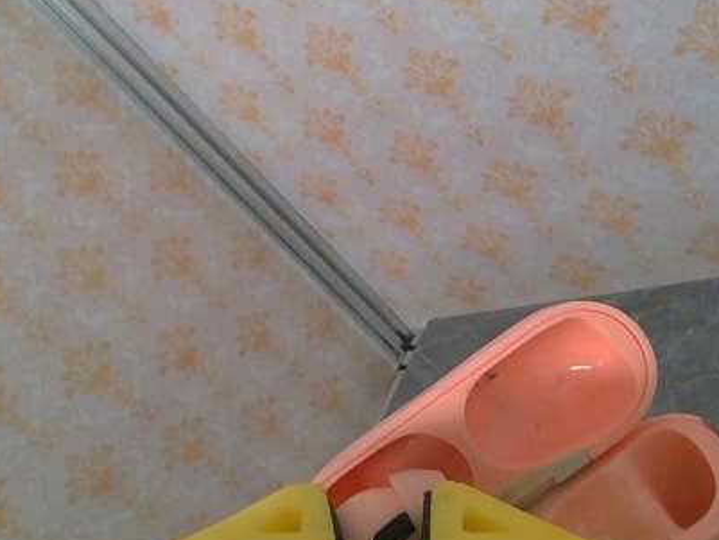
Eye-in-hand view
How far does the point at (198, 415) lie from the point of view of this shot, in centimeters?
About 73.7 cm.
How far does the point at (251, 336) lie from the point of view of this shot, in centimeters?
About 79.4 cm.
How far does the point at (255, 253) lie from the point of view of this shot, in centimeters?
About 81.3 cm.
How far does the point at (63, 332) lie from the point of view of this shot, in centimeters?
About 66.0 cm.
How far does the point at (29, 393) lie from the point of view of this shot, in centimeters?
About 63.3 cm.
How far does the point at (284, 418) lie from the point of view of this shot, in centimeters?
About 80.5 cm.
